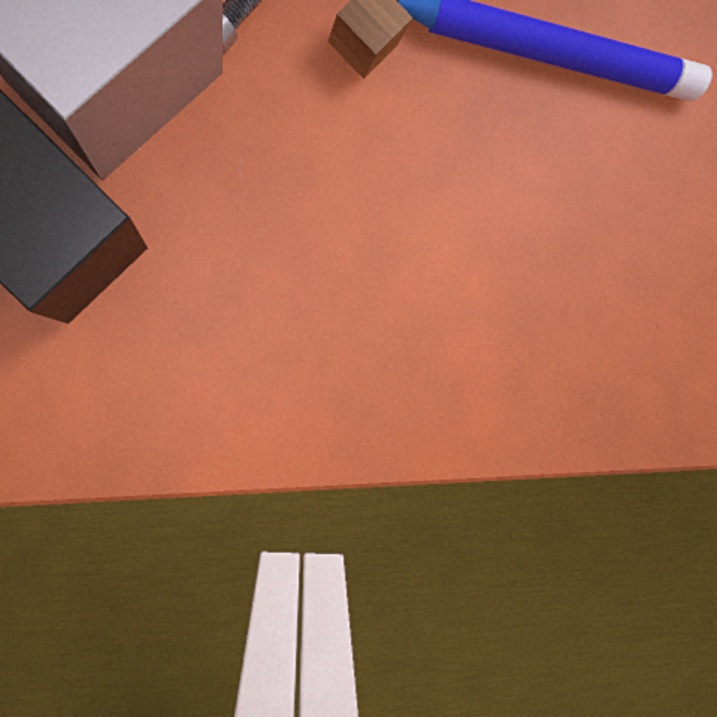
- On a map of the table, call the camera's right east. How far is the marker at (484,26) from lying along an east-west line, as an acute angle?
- 10°
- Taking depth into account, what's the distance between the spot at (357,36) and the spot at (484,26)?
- 5.5 centimetres
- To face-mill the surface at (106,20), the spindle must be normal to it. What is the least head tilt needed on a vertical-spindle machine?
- 0°
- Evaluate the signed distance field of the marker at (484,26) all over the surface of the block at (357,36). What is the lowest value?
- 0.5 centimetres
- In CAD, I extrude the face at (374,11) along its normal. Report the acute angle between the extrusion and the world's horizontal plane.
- 90°
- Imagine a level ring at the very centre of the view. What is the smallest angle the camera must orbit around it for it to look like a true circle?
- 12°
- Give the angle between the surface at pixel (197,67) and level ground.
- 90°
